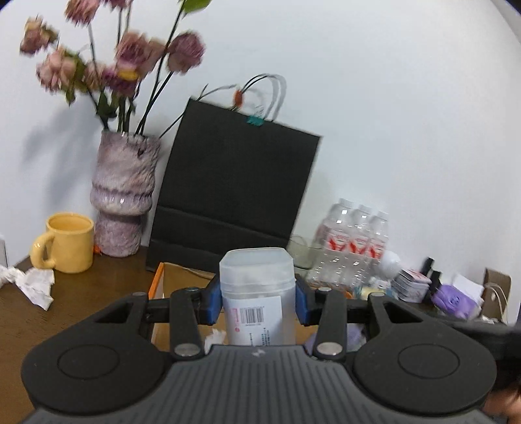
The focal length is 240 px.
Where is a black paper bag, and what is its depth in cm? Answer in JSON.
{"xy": [238, 176], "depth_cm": 42.5}
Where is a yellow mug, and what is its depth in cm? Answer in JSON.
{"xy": [67, 243], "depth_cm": 30.1}
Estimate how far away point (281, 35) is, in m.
0.45
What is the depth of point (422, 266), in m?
0.70
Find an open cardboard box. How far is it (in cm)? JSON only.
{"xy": [169, 277], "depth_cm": 34.4}
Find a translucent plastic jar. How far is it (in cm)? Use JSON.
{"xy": [257, 294], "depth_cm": 11.6}
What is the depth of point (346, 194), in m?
0.58
